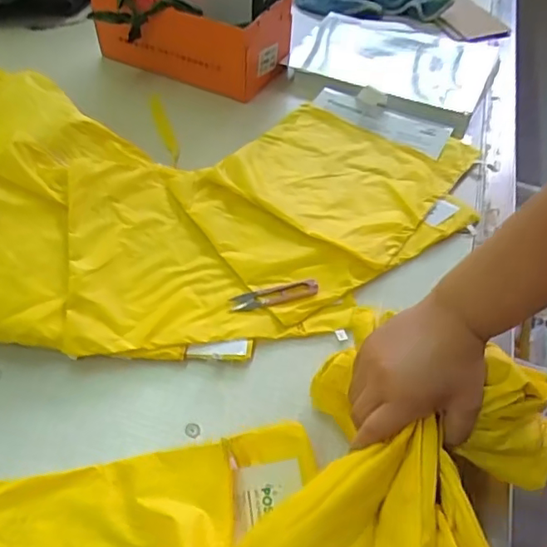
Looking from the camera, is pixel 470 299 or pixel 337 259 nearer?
pixel 470 299

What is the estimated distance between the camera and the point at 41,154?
639mm

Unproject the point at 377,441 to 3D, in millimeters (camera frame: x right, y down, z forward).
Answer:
(78, 126, 405)

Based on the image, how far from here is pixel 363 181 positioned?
0.767 metres

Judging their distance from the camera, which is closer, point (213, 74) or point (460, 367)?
point (460, 367)

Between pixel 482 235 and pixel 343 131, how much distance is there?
0.258 metres

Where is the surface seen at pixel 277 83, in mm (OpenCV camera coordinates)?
(4, -317, 939)

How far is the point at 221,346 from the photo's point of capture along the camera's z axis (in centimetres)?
56.2

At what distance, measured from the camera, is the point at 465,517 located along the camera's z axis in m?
0.395

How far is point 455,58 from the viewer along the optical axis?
1.098 meters

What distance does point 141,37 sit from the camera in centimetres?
87.7

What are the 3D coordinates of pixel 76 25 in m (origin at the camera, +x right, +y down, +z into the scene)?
(-0.371, -0.464, 1.030)

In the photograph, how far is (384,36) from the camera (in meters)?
1.095

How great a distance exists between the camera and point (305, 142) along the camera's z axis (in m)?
0.815

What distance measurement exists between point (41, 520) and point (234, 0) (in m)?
0.824

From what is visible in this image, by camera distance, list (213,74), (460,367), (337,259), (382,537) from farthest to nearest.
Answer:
(213,74), (337,259), (460,367), (382,537)

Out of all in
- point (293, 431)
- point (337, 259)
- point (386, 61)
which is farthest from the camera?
point (386, 61)

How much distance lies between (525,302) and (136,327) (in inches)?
14.50

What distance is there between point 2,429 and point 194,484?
7.92 inches

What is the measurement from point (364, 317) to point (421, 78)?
79.4 centimetres

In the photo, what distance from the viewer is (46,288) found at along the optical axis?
0.558 metres

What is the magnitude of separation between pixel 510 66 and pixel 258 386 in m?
0.932

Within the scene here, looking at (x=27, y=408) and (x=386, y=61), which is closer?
(x=27, y=408)
